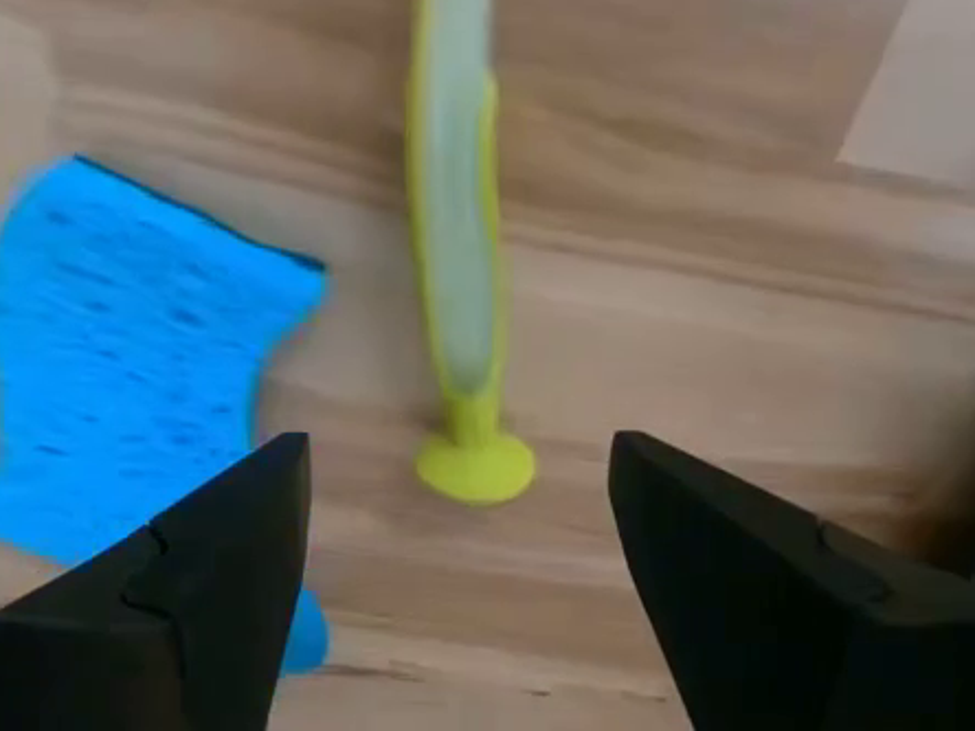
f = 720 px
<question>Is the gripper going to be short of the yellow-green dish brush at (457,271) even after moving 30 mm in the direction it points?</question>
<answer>Yes.</answer>
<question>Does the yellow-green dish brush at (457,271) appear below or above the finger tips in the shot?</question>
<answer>Above.</answer>
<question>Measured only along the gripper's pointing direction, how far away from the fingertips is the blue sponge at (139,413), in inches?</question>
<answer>Around 2.3 in.</answer>
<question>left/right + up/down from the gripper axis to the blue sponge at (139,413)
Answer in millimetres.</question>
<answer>74 mm left, 22 mm down.</answer>
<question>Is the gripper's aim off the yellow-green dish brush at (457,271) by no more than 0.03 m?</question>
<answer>Yes.</answer>
